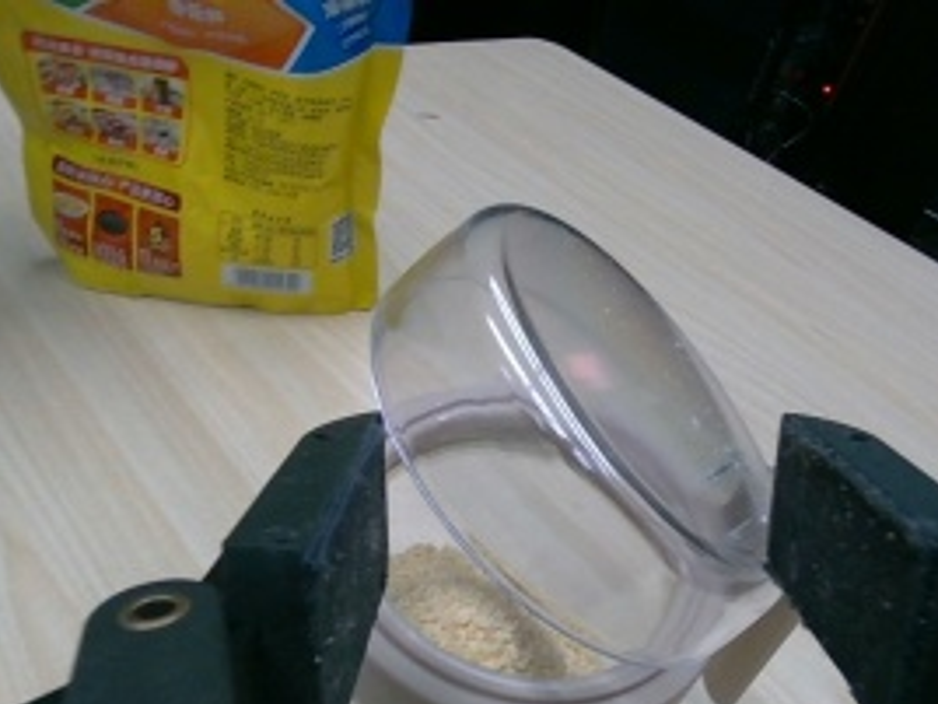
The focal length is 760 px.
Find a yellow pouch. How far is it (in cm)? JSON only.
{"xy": [201, 106], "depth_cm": 25.7}
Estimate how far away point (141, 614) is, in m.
0.066
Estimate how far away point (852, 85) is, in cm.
187.0
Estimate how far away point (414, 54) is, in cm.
56.7
